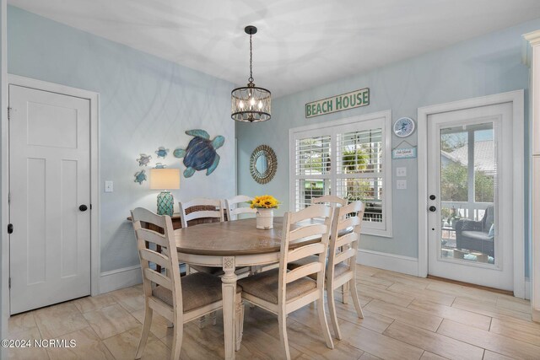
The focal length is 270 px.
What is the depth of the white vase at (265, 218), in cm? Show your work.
Edges: (264, 208), (264, 229)
True span ≈ 17.5 cm
Span in the image = 229 − 208 = 21 px
Distance = focal length × true span ÷ span in the image = 270 × 17.5 ÷ 21 = 225.0 cm
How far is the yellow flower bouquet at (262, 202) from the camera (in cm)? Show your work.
Edges: (248, 203), (279, 203)
True span ≈ 25.3 cm
Span in the image = 279 − 248 = 31 px
Distance = focal length × true span ÷ span in the image = 270 × 25.3 ÷ 31 = 220.4 cm
